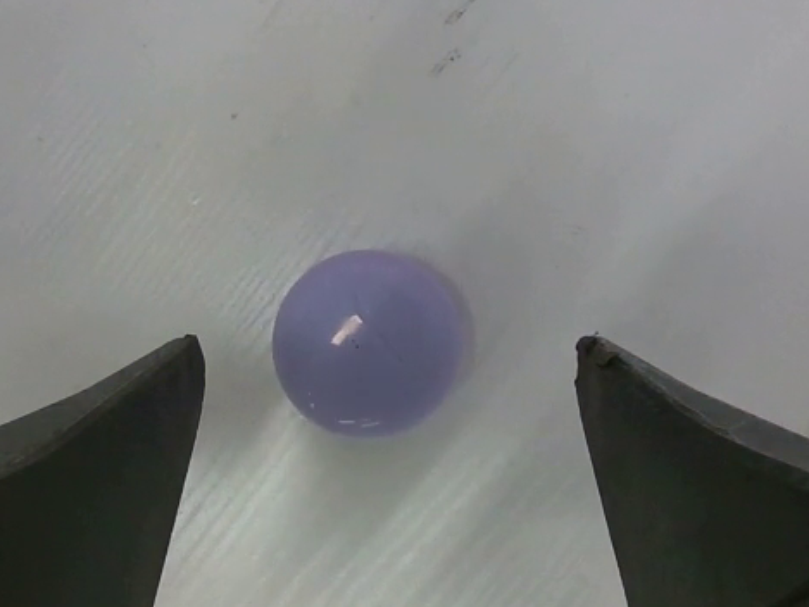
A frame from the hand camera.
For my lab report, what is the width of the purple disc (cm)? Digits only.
5.4

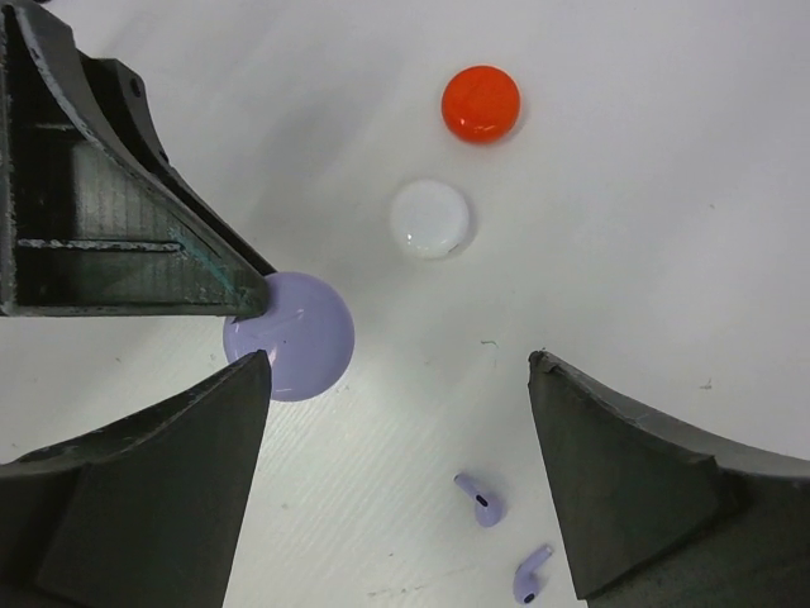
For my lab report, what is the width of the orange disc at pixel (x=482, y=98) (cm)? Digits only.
4.7

